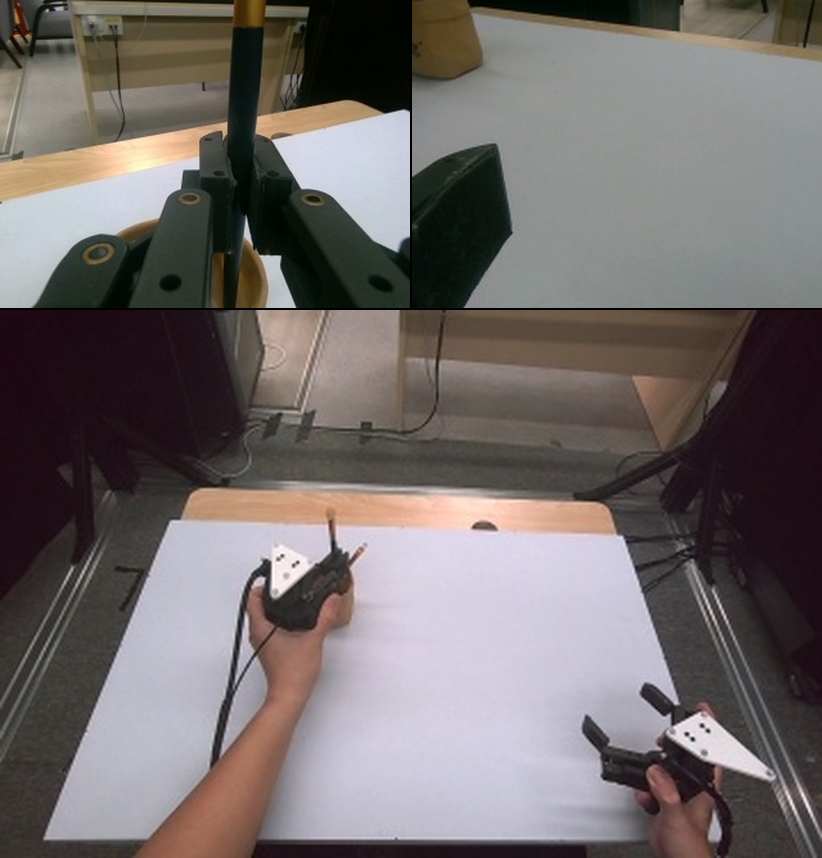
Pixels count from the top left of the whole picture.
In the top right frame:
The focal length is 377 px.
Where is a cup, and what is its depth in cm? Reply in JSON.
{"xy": [431, 35], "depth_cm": 35.8}
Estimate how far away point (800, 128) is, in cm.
29.1
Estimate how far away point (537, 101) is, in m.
0.34
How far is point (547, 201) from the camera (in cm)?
23.0
